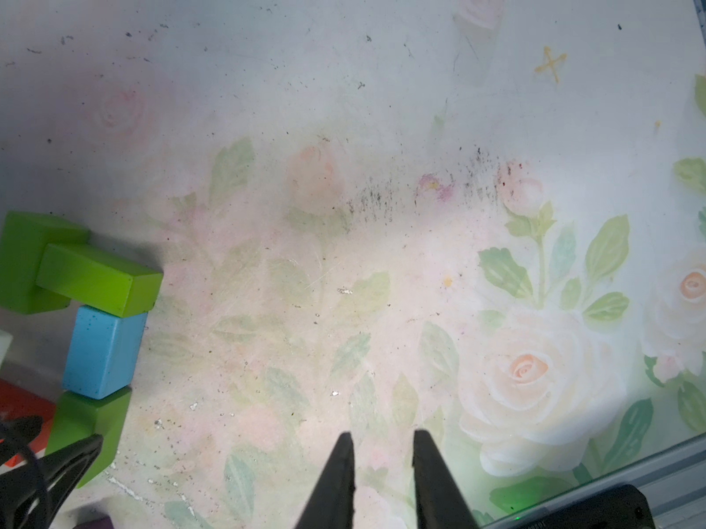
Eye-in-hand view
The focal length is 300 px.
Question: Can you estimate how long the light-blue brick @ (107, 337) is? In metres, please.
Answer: 0.058 m, roughly.

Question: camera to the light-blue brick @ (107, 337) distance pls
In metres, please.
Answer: I'd estimate 0.210 m.

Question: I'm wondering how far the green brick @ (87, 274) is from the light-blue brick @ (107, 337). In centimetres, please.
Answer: Around 4.3 cm.

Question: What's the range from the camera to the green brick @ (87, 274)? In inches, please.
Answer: Approximately 8.1 in.

